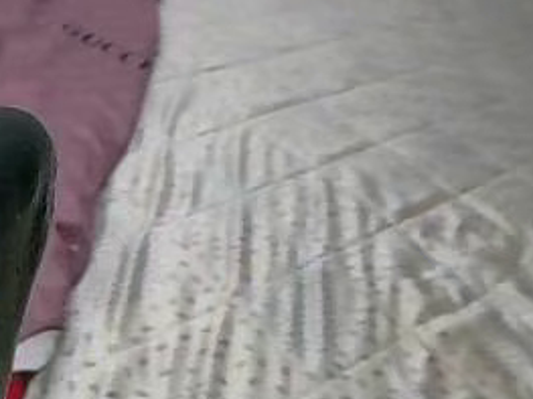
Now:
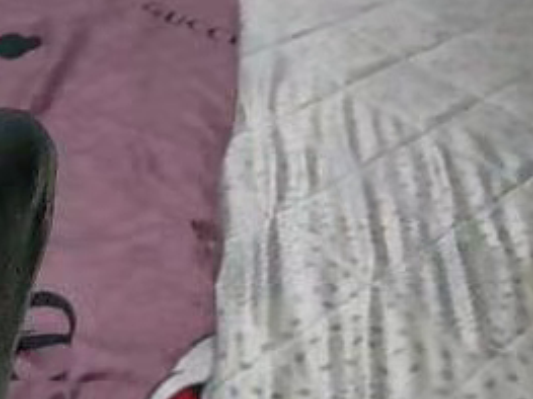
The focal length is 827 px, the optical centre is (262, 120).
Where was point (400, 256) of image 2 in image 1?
[263, 277]
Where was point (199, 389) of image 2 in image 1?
[29, 377]
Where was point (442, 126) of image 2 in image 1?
[333, 164]
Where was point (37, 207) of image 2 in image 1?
on the gripper
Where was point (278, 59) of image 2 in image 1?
[188, 89]
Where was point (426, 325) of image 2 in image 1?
[273, 342]
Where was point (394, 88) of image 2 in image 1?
[294, 125]
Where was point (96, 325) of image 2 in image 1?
out of view
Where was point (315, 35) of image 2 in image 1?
[228, 70]
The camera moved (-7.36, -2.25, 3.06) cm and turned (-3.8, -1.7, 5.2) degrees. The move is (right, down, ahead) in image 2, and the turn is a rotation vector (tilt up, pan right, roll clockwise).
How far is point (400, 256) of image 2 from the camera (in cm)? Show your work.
Match in image 1: (263, 277)
Lens distortion: small
With the camera's turn undone = (263, 277) rotated by (3.8, 1.7, -5.2) degrees = (299, 219)
Disparity in x = 299 − 400 = -101 px
Pixels from centre = 299 − 262 = 37 px
Depth = (focal length × move right − pixels from centre × move ahead) / disparity = (827 × (-7.36) − 37 × 3.06) / (-101) = (-6086.72 − 113.22) / (-101) = -6199.94 / (-101) = 61.4 cm
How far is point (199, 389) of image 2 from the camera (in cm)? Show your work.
Match in image 1: (29, 377)
Lens distortion: small
With the camera's turn undone = (29, 377) rotated by (3.8, 1.7, -5.2) degrees = (80, 335)
Disparity in x = 80 − 199 = -119 px
Pixels from centre = 80 − 262 = -182 px
Depth = (focal length × move right − pixels from centre × move ahead) / disparity = (827 × (-7.36) − (-182) × 3.06) / (-119) = (-6086.72 − (-556.92)) / (-119) = -5529.8 / (-119) = 46.5 cm
